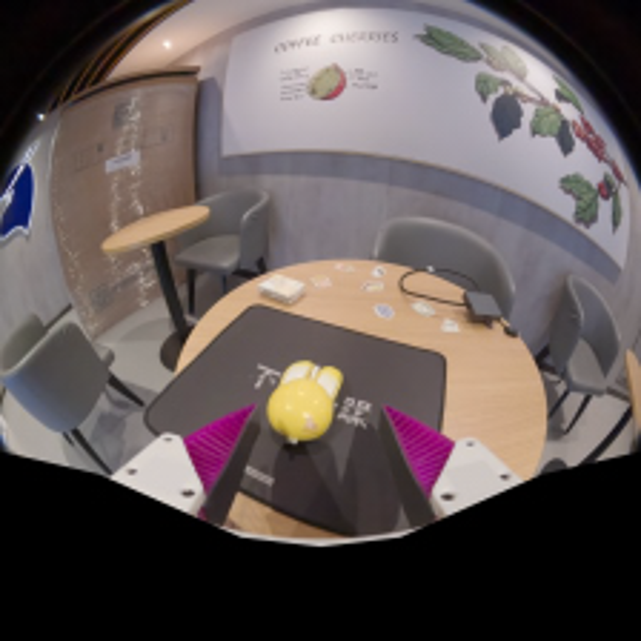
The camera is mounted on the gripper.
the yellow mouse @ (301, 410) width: 5.5 cm
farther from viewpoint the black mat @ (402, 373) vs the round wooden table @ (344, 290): the round wooden table
